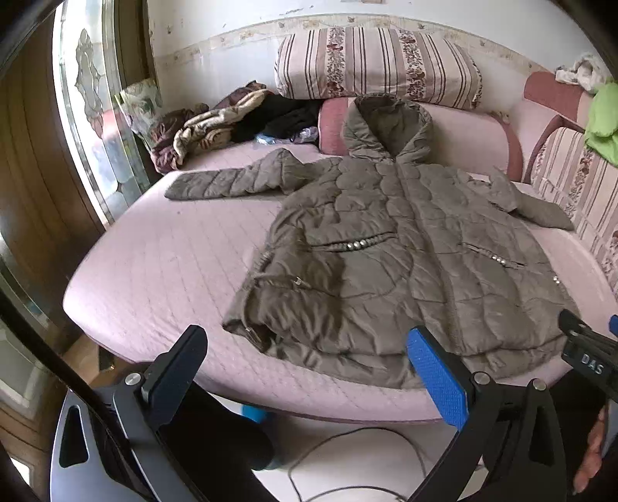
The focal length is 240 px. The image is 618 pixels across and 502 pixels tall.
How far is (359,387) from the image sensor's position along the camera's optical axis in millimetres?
237

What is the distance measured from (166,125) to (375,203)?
1029 mm

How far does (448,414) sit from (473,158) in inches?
35.39

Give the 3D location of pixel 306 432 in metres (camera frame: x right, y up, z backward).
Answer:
(-0.006, -0.466, -0.514)

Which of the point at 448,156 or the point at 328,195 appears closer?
the point at 328,195

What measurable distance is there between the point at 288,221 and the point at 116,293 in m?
0.381

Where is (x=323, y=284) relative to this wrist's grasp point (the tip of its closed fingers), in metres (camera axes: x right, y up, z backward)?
(0.019, 0.005, -0.156)

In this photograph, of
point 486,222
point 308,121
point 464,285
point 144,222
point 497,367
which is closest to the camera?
point 497,367

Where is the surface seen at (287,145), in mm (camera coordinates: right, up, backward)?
(-80, 433, -814)

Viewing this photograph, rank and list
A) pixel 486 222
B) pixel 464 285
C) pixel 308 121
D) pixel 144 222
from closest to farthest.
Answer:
pixel 464 285 < pixel 486 222 < pixel 144 222 < pixel 308 121

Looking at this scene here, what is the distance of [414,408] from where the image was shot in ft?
0.695

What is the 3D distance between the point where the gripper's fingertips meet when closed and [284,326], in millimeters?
111

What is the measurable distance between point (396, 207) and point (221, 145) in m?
0.765

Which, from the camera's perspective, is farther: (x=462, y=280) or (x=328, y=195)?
(x=328, y=195)

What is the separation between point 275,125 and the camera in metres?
0.816

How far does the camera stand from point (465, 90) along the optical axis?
0.532m

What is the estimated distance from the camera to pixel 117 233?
516mm

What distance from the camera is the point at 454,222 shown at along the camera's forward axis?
15.85 inches

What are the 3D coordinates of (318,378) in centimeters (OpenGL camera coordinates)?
(1.1, -13.6, -24.8)

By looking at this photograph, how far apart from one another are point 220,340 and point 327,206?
1.001 feet

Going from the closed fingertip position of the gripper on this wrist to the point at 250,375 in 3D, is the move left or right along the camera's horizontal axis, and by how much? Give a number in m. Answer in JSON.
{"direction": "left", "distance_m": 0.070}

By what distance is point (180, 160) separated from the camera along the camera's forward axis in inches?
28.87

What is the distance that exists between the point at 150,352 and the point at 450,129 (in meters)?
1.019

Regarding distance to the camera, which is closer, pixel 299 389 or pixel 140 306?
pixel 299 389

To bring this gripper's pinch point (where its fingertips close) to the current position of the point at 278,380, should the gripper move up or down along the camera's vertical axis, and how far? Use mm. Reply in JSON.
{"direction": "down", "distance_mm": 108}

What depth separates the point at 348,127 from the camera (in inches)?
25.17

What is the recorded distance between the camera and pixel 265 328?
9.63 inches
